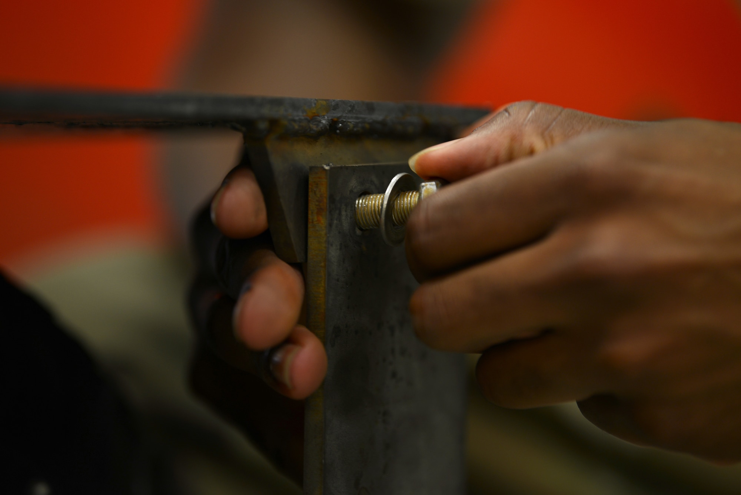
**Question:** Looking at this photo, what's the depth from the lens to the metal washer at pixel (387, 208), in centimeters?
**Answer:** 19.9 cm

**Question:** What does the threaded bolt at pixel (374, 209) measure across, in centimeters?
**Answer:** 1.1 cm

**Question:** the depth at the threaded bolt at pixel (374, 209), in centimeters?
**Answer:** 20.3 cm

